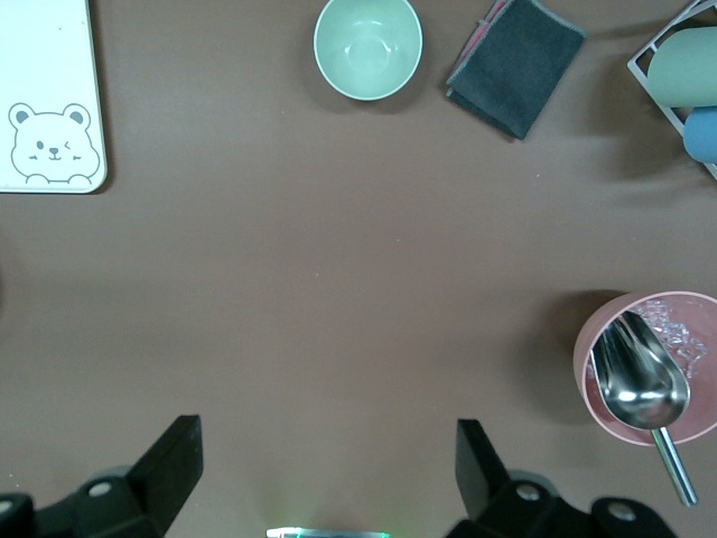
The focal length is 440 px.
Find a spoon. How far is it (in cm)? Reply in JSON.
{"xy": [641, 380], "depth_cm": 53.4}
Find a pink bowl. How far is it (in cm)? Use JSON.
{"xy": [690, 308], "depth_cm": 54.4}
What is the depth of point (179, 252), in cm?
58.3
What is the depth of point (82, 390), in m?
0.627
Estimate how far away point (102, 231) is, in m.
0.579
